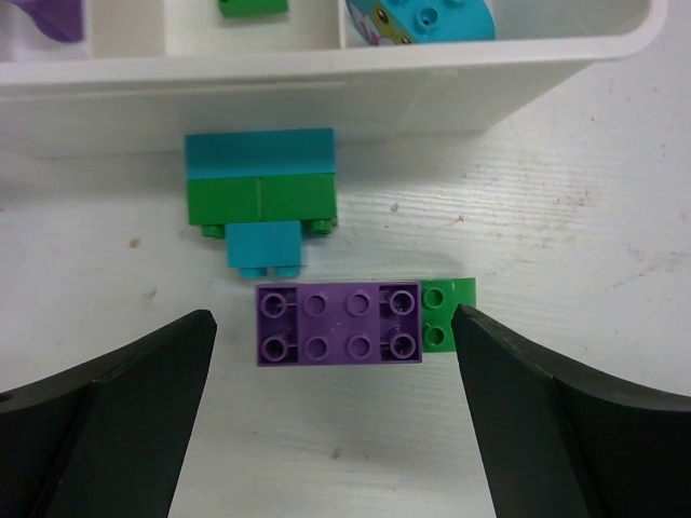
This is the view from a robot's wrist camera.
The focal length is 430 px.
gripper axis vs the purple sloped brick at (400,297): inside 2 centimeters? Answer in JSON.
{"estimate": false}
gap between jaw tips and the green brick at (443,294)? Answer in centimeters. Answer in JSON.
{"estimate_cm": 5.6}
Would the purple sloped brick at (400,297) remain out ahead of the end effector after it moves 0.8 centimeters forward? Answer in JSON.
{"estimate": true}
